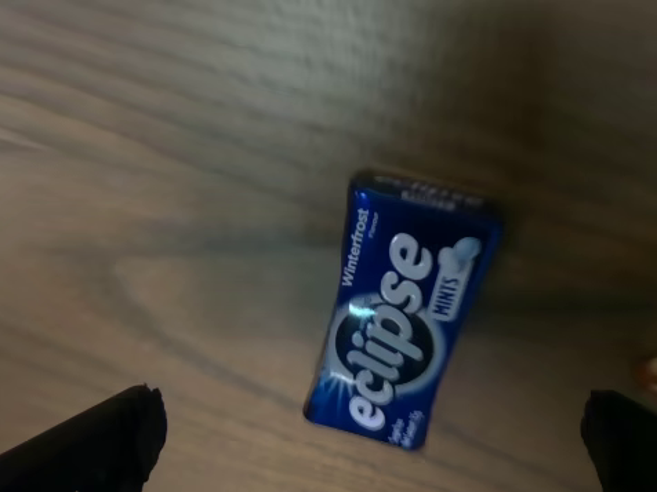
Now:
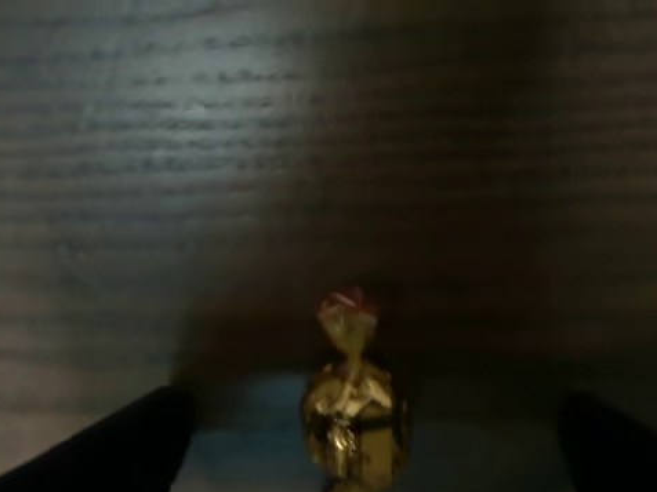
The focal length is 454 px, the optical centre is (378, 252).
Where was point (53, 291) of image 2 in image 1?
[546, 150]
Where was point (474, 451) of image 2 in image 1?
on the gripper
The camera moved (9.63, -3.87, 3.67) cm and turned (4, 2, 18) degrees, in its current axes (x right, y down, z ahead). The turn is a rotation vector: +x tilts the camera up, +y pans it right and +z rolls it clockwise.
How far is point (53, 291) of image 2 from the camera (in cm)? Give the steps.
Match in image 1: (546, 150)
Lens distortion: small
Corrected for the turn = (546, 150) rotated by (-4, -2, -18) degrees = (492, 140)
Shift in x = 492 - 53 = 439 px
Pixels from centre = 492 - 378 = 114 px
Depth = (focal length × move right - pixels from centre × move ahead) / shift = (454 × 9.63 - 114 × 3.67) / 439 = (4372.02 - 418.38) / 439 = 3953.64 / 439 = 9.0 cm
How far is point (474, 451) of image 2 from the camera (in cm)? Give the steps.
Match in image 1: it moves with the camera, so can't triangulate
Estimated depth ≈ 7.0 cm
